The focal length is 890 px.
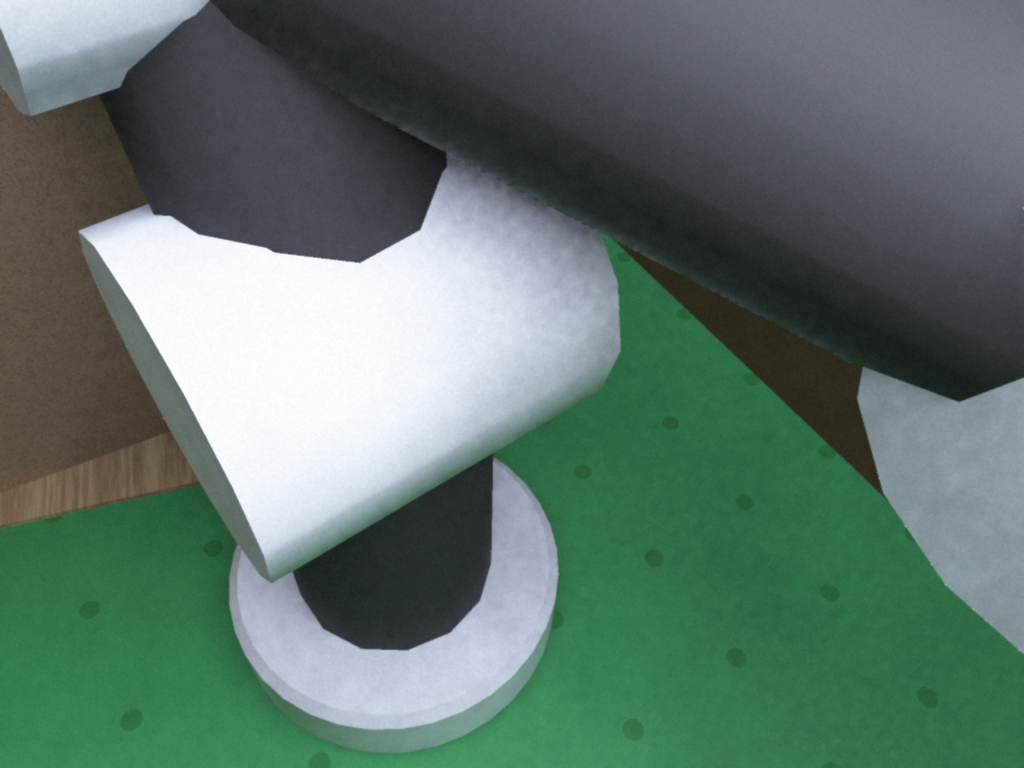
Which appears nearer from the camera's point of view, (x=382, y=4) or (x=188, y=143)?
(x=382, y=4)

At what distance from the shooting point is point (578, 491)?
16.76 inches

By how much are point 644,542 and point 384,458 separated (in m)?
0.22

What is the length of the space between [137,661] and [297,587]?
0.08 meters

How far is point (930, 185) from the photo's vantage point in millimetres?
138

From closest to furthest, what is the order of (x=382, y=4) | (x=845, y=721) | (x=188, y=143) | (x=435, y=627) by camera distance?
(x=382, y=4) < (x=188, y=143) < (x=435, y=627) < (x=845, y=721)

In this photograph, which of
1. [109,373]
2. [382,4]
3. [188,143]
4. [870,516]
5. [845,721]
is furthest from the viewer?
[870,516]

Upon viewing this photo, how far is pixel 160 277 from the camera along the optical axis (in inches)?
7.65

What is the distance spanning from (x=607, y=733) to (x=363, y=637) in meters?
0.11

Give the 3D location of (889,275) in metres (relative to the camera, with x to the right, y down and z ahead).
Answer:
(0.062, -0.018, 0.147)

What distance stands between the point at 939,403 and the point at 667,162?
0.226ft

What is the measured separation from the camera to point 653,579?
0.40m

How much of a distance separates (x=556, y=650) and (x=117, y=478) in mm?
220

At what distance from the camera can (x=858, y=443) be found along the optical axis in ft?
4.31

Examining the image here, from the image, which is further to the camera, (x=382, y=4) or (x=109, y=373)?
(x=109, y=373)

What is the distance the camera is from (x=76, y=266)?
34.9 centimetres

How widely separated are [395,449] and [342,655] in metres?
0.15

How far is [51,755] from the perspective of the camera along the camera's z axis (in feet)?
1.13

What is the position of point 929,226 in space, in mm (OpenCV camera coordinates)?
(66, -25, 140)

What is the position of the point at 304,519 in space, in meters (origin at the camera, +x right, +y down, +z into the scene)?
(-0.049, 0.032, 0.209)

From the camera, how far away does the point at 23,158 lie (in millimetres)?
309

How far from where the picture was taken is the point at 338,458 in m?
0.21
